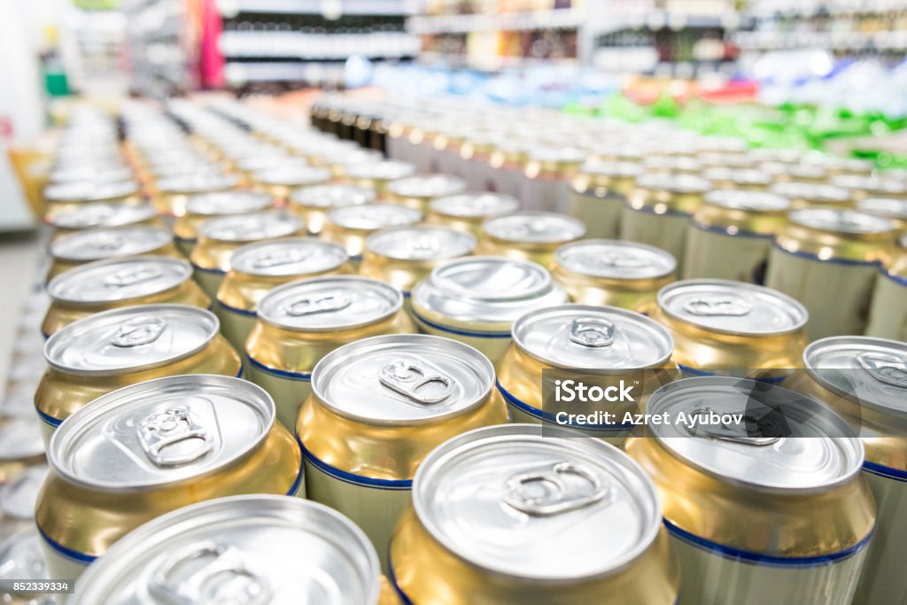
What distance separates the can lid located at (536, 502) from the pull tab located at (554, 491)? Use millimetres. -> roughly 7 millimetres
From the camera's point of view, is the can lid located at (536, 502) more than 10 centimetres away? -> yes
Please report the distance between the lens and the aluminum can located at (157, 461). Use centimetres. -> The depth is 20.4 centimetres.
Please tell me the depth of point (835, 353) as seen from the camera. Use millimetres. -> 261 millimetres, roughly.
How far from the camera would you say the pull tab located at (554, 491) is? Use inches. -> Depth: 7.6 inches.
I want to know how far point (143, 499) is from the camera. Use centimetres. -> Maybe 19.6 centimetres.
